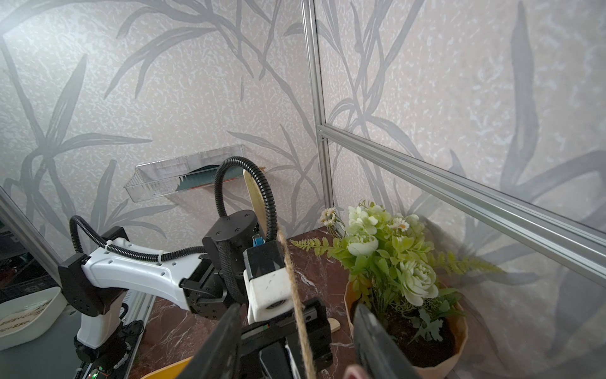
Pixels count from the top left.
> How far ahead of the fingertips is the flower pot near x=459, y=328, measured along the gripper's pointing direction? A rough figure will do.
Around 16 cm to go.
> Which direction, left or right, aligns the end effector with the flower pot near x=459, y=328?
For the flower pot near x=459, y=328, it's right.
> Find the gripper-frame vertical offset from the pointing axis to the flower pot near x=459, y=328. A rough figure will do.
Shift 26 cm down.
